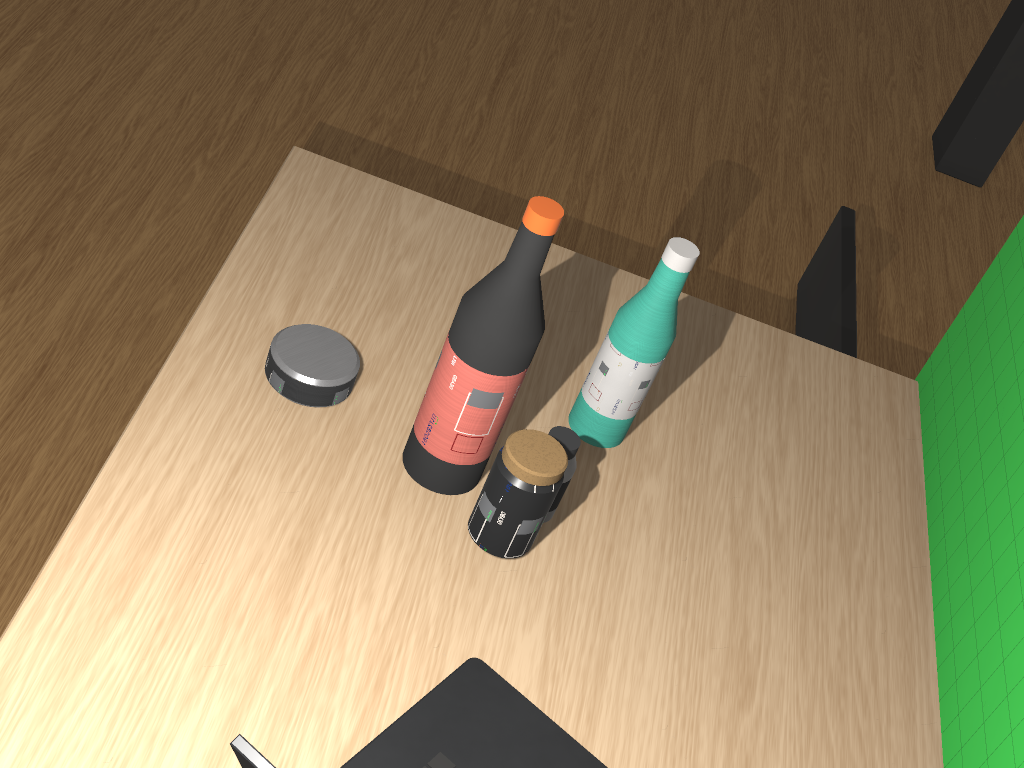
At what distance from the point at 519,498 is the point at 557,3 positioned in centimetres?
276.8

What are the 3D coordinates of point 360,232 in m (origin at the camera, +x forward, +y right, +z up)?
(1.617, -0.163, 0.163)

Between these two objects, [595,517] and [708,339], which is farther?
[708,339]

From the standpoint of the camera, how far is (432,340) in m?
1.52

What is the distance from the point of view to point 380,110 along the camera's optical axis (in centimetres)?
317.7

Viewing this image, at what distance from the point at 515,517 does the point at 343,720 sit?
0.24 metres

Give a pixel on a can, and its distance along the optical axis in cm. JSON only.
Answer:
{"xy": [312, 365], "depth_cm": 138.2}

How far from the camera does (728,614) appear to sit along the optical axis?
4.478 ft

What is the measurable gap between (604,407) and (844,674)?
33.3 cm

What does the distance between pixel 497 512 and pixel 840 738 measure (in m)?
0.35

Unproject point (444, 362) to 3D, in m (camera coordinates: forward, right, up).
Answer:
(1.291, -0.058, 0.019)

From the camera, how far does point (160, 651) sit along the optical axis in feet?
3.75

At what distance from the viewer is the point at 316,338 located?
141.2cm

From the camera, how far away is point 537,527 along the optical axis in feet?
4.29

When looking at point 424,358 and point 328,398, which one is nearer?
point 328,398

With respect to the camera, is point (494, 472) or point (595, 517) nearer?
point (494, 472)

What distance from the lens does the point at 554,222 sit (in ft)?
3.93

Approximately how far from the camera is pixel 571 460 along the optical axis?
1336 mm
